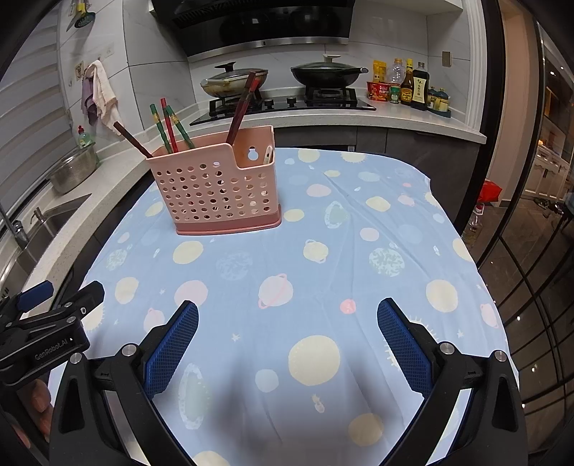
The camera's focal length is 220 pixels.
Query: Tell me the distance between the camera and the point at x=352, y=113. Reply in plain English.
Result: 670 millimeters.
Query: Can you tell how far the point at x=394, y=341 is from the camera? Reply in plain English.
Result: Depth: 85 millimeters.
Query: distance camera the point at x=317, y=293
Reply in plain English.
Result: I'd say 254 millimeters.
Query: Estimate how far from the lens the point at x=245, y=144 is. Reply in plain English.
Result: Depth: 306 millimeters.
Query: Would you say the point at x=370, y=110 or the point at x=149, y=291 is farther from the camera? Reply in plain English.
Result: The point at x=370, y=110 is farther.
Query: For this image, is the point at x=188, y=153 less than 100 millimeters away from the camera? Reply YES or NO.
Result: NO
